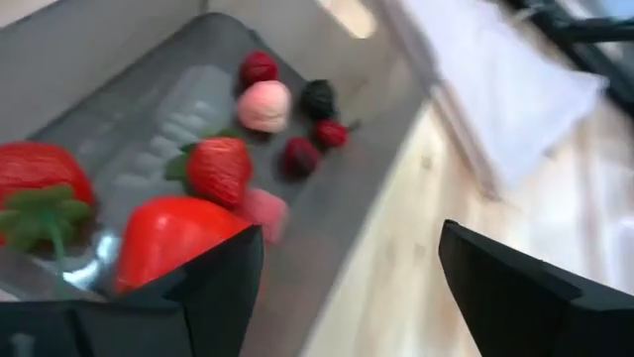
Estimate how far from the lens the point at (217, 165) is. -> 5.9 in
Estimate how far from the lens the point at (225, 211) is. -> 5.4 in
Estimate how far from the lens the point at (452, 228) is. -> 3.9 in
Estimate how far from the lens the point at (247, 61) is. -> 7.7 in
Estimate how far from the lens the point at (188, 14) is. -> 7.8 in
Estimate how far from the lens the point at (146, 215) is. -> 4.6 in
